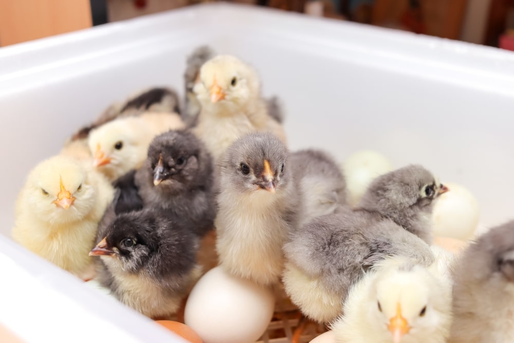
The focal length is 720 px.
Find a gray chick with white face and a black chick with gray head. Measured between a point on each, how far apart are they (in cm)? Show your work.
Gray chick with white face: pixel (255, 208), depth ≈ 41.8 cm
Black chick with gray head: pixel (147, 260), depth ≈ 42.9 cm
Gap across the image ≈ 7.2 cm
Depth gap = 42.9 - 41.8 = 1.1 cm
Total distance = sqrt(gap across the image^2 + depth gap^2) = sqrt(7.2^2 + 1.1^2) = 7.3 cm
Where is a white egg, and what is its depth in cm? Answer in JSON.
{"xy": [456, 213], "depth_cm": 49.9}
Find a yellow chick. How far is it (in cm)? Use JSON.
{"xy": [61, 212], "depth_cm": 44.7}
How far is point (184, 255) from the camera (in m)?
0.444
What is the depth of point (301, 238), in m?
0.412
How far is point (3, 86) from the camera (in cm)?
50.7
